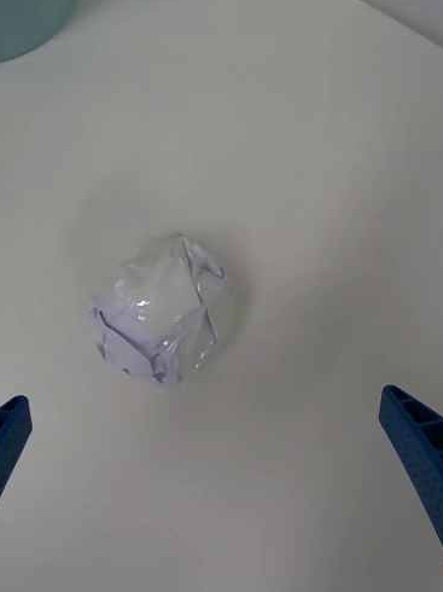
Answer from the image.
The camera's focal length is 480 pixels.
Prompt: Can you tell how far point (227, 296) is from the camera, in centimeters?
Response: ~30.2 cm

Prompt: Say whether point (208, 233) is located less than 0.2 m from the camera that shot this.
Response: nope

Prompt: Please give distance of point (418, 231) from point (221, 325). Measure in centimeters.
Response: ~15.4 cm

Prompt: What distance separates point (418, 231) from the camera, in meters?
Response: ~0.332 m

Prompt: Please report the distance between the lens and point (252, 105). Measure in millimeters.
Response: ~330 mm

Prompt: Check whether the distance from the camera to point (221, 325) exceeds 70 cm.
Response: nope

